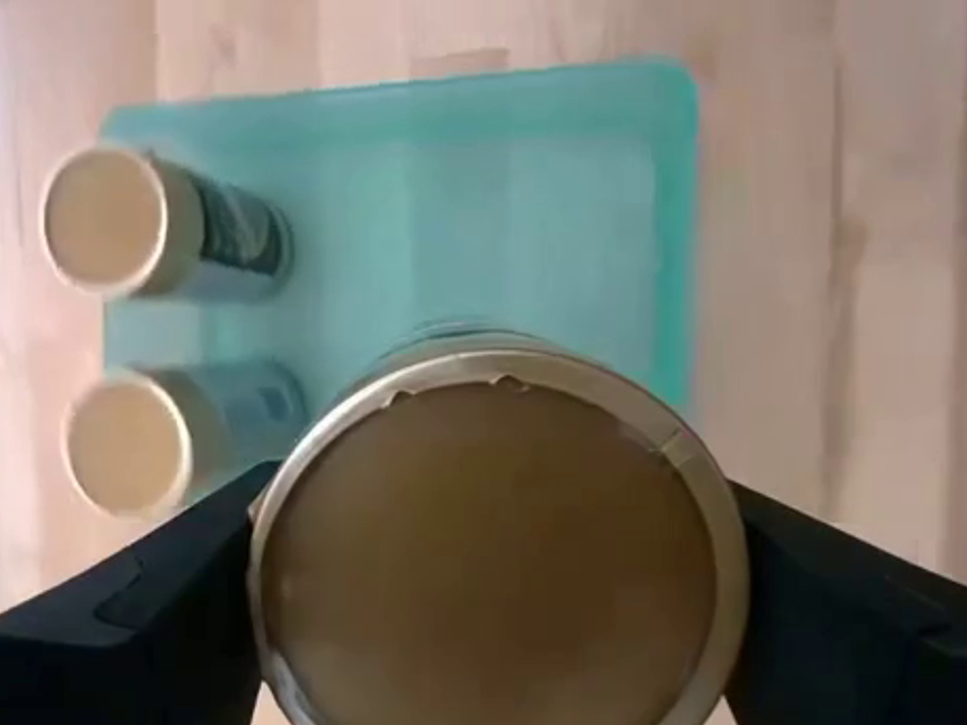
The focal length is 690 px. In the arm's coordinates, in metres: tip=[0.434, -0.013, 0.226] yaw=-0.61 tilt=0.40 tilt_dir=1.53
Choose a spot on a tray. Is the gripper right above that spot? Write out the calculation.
Tray: pixel (582, 190)
Going straight down, the gripper lands at: (481, 505)
Error right in the image ≈ 0.017 m
Error up in the image ≈ 0.106 m
Image right, in the arm's axes = (cos(yaw), sin(yaw)) = (cos(-0.61), sin(-0.61)) = (0.820, -0.573)
Image up, in the arm's axes = (-sin(yaw), cos(yaw)) = (0.573, 0.820)
Move = error right × image right + error up × image up = 0.017 × (0.820, -0.573) + 0.106 × (0.573, 0.820) = (0.075, 0.077) m
Goal = tip + move = (0.434, -0.013) + (0.075, 0.077) = (0.509, 0.064) m
Distance to move = √(0.075² + 0.077²) = 0.107 m
Lined up (within 0.02 m)? 0.107 ≥ 0.02, so no
